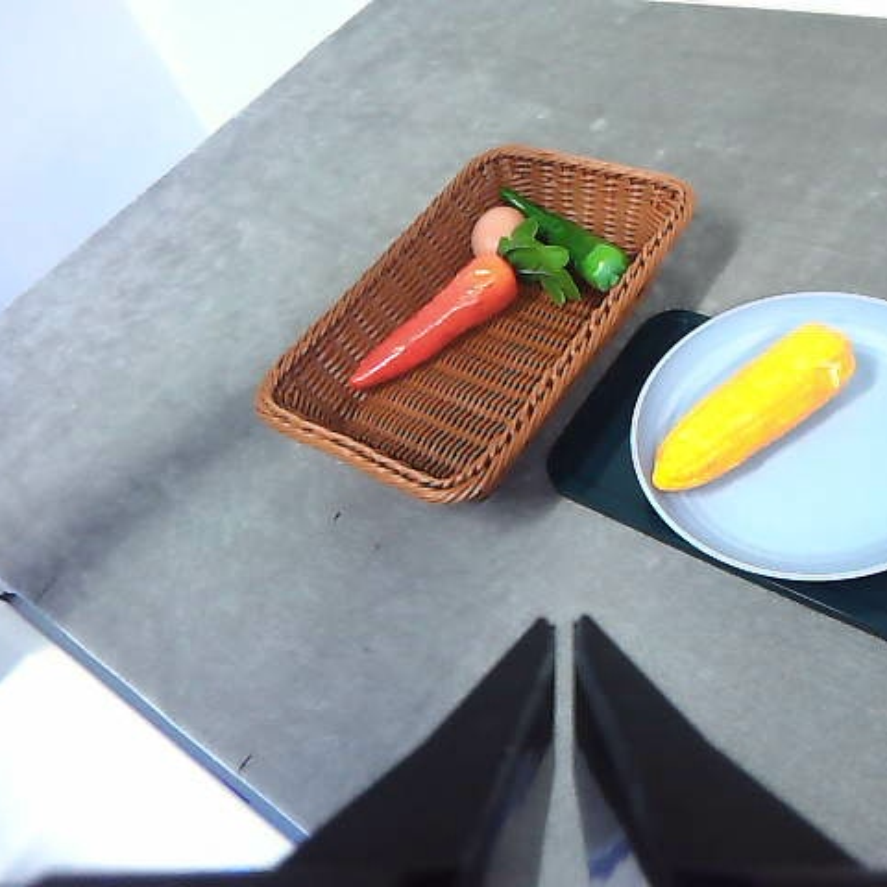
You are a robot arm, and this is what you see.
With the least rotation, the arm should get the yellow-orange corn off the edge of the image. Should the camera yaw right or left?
left
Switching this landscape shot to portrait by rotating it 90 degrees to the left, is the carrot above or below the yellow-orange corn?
below
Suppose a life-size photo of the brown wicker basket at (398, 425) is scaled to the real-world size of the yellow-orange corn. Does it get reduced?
yes
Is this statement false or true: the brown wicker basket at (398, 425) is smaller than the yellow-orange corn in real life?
false
